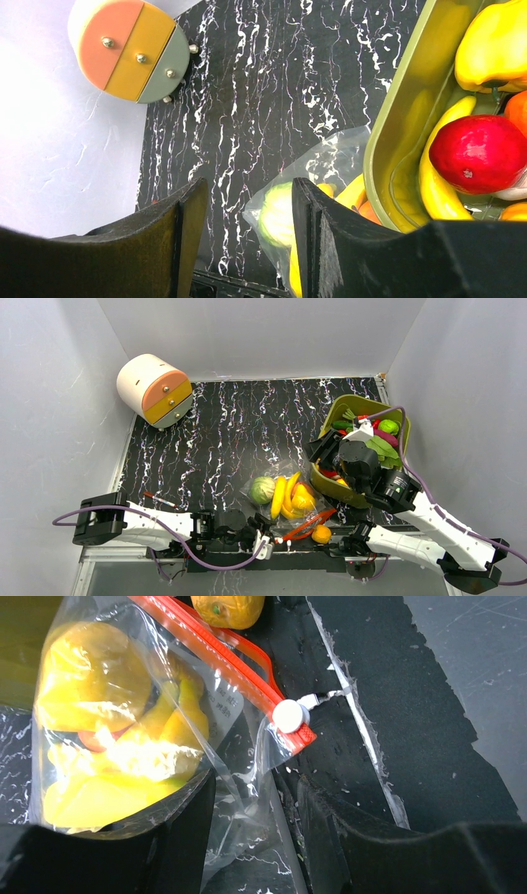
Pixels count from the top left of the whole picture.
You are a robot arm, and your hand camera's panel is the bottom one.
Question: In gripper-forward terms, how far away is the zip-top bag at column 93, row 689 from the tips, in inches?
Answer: That'd be 2.3 inches.

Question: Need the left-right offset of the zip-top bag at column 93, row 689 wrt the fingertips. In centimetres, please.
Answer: Approximately 10.7 centimetres left.

